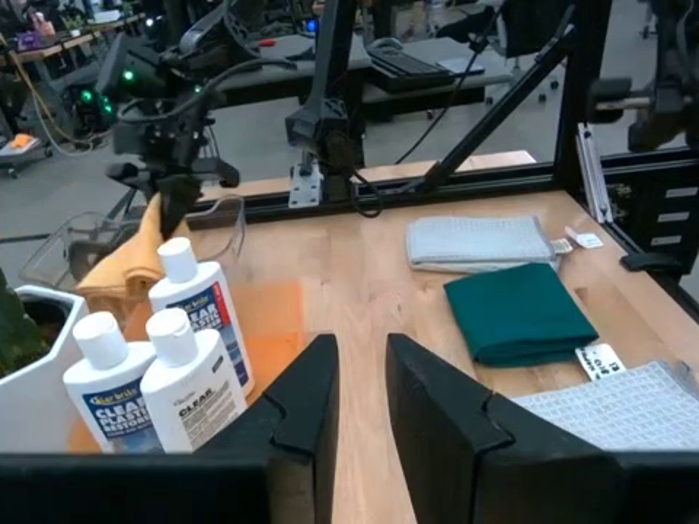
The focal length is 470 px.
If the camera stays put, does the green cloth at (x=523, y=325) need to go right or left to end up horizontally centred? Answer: left
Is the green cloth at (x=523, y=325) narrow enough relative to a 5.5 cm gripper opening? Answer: nope
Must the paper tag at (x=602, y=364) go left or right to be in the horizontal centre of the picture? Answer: left
